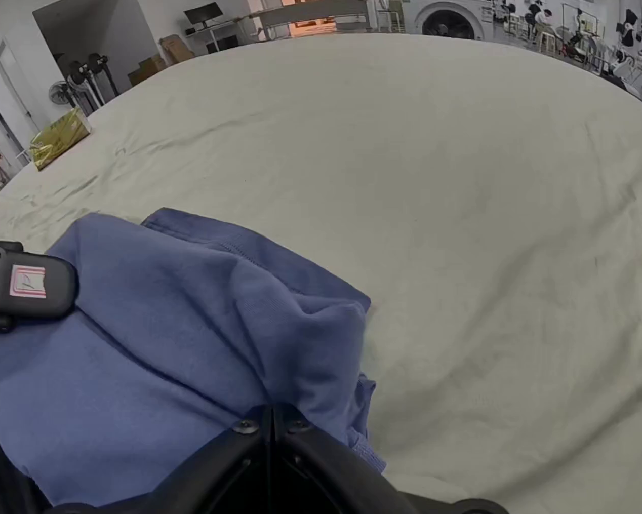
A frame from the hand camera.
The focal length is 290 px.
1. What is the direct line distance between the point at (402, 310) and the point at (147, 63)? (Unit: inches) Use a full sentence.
In the real scene, the point at (402, 310) and the point at (147, 63) are separated by 238.0 in, point to point.
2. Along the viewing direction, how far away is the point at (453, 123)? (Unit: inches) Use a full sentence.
Measured from the camera, the point at (453, 123) is 9.4 in away.
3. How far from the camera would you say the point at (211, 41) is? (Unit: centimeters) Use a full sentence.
The point at (211, 41) has a depth from the camera of 455.2 cm.
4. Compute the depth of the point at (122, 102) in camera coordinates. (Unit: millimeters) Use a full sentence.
Measured from the camera, the point at (122, 102) is 647 mm away.
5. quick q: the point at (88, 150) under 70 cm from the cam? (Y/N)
Y
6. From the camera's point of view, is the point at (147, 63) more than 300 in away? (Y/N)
N
